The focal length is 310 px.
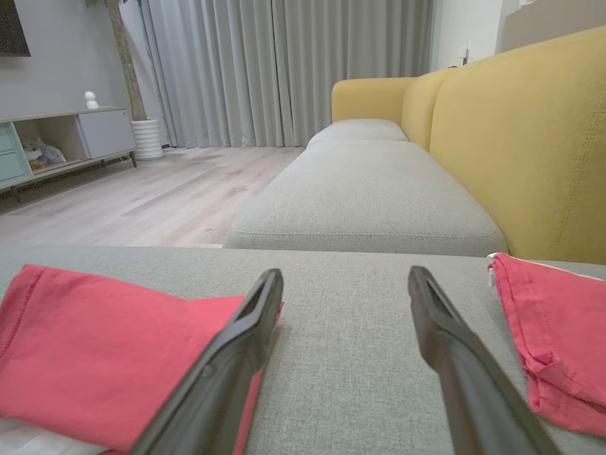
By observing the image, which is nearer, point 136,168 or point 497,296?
point 497,296

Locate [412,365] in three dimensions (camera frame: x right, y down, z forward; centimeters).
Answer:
(7.9, 10.1, 21.2)

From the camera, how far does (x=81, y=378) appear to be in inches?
7.78

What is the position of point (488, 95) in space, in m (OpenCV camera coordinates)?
(0.461, -0.330, 0.750)

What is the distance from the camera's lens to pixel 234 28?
3349 mm

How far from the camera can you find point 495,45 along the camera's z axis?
1424 mm

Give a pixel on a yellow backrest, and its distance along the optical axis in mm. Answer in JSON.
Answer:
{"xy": [569, 139], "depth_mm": 428}

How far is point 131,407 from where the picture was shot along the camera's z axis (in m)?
0.179

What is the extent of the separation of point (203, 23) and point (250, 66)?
590 millimetres

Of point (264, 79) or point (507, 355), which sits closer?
point (507, 355)

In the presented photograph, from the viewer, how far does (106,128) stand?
2.596 meters

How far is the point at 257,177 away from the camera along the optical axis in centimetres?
238.9

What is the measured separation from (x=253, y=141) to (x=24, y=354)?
3.705 meters

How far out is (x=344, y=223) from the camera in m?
0.583

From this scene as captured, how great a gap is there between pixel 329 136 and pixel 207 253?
148.3 cm

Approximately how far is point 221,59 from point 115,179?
1756 millimetres

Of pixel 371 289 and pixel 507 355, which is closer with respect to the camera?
pixel 507 355

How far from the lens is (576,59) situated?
437mm
